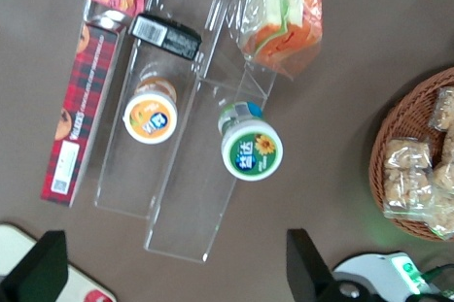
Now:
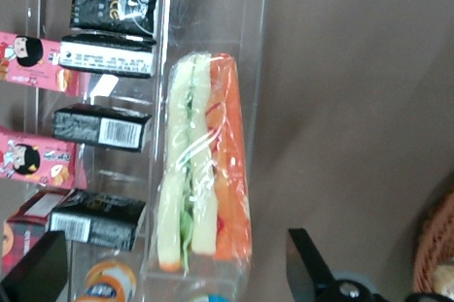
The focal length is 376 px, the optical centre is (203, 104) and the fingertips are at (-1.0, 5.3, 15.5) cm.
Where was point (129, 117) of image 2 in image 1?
out of view
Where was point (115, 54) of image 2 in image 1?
out of view
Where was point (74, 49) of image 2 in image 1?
out of view
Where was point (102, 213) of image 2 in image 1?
[176, 26]
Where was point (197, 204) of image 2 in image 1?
out of view
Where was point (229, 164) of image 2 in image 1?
out of view
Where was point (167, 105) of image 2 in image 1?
out of view
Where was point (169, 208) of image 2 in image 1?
out of view
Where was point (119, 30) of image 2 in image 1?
out of view
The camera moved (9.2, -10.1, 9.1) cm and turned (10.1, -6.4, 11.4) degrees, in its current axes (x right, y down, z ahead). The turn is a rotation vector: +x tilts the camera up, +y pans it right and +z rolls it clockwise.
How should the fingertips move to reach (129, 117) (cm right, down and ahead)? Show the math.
In image 1: out of view, so can't triangulate
Depth by eye ≈ 30.1 cm
Right of the camera = (x - centre x) · depth / focal length = (129 - 203) · 30.1 / 376 = -5.9 cm
Down from the camera = (y - centre y) · depth / focal length = (117 - 104) · 30.1 / 376 = 1.0 cm
Offset = (right, down, depth) - fingertips = (-5.9, 1.0, 30.1) - (-1.0, 5.3, 15.5) = (-4.9, -4.3, 14.6) cm
Between the fingers? no
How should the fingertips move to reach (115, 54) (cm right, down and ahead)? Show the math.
In image 1: out of view, so can't triangulate
Depth by eye ≈ 28.9 cm
Right of the camera = (x - centre x) · depth / focal length = (115 - 203) · 28.9 / 376 = -6.8 cm
Down from the camera = (y - centre y) · depth / focal length = (54 - 104) · 28.9 / 376 = -3.8 cm
Offset = (right, down, depth) - fingertips = (-6.8, -3.8, 28.9) - (-1.0, 5.3, 15.5) = (-5.8, -9.1, 13.4) cm
Between the fingers? no
